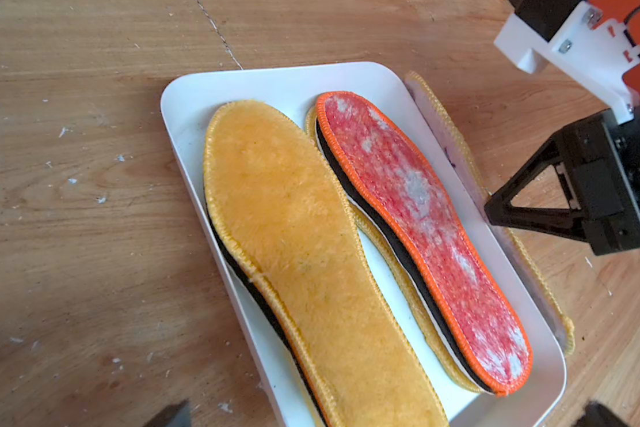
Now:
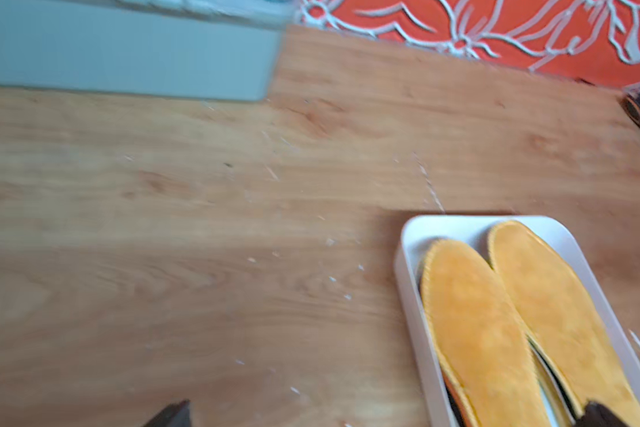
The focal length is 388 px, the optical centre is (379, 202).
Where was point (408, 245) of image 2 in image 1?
[187, 116]
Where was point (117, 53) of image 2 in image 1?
out of view
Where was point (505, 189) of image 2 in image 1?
[328, 41]
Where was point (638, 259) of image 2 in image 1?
[478, 101]
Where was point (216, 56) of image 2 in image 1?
out of view
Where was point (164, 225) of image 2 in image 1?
out of view
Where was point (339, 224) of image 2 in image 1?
[78, 105]
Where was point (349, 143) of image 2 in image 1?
out of view
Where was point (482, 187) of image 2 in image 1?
[298, 41]
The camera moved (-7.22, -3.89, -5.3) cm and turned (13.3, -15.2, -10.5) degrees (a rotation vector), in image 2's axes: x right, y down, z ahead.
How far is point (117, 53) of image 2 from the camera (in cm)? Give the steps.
Match in image 1: out of view, so can't triangulate
Depth ≈ 28.4 cm
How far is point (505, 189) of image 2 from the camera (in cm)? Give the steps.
Match in image 1: (328, 41)
Lens distortion: small, but non-square pixels can throw off triangulation
Depth ≈ 44.4 cm
